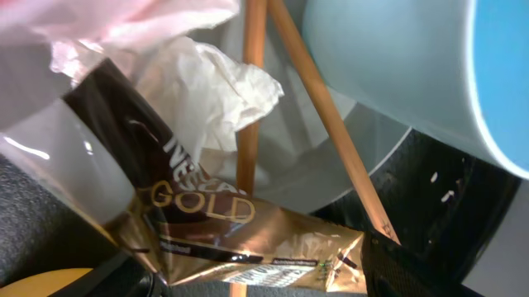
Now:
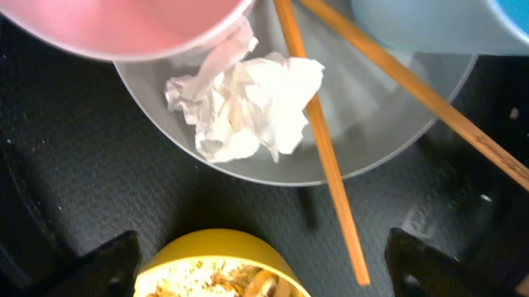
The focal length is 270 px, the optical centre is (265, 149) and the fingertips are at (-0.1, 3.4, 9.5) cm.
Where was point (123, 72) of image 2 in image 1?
out of view
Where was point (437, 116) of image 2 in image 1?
[354, 186]
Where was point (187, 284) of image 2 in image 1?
out of view
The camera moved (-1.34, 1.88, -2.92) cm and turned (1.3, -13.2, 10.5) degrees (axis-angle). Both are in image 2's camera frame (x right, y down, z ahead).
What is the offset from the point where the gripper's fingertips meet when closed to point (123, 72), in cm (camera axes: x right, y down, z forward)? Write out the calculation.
Match in image 1: out of view, so can't triangulate
Estimated depth ≈ 12.4 cm
Right of the camera = (x - centre x) · depth / focal length = (123 - 265) · 12.4 / 270 = -6.5 cm
Down from the camera = (y - centre y) · depth / focal length = (72 - 149) · 12.4 / 270 = -3.5 cm
From the fingertips = (right, down, depth) - fingertips = (-6.5, -3.5, 12.4) - (-0.1, 3.4, 9.5) = (-6.4, -6.9, 2.9) cm
Between the fingers? no
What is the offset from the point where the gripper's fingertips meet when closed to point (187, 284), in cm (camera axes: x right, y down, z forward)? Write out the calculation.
Match in image 1: out of view, so can't triangulate
Estimated depth ≈ 16.5 cm
Right of the camera ≈ -4.8 cm
Down from the camera ≈ 8.4 cm
From the fingertips = (right, down, depth) - fingertips = (-4.8, 8.4, 16.5) - (-0.1, 3.4, 9.5) = (-4.7, 5.0, 7.0) cm
Between the fingers? no
